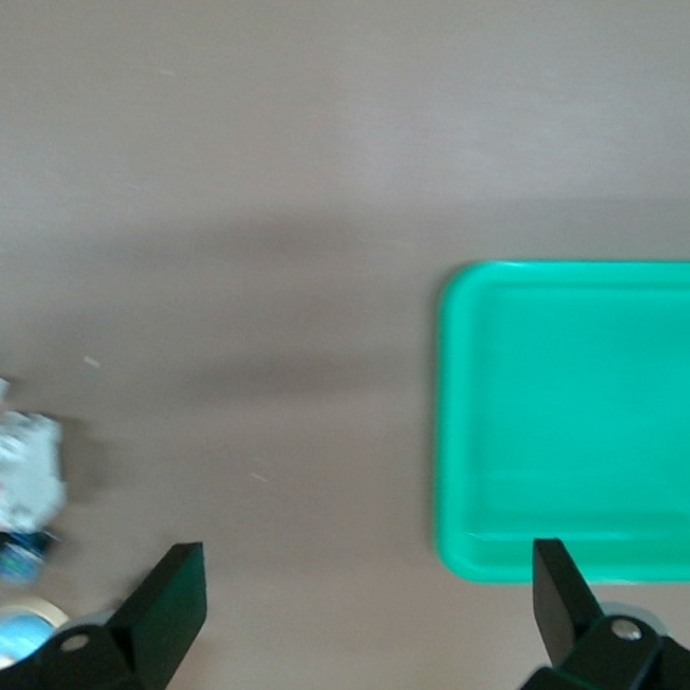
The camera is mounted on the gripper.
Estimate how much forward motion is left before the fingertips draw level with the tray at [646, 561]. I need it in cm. 28.0 centimetres.
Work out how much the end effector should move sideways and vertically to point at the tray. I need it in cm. 21.4 centimetres to the right; 15.3 centimetres down.
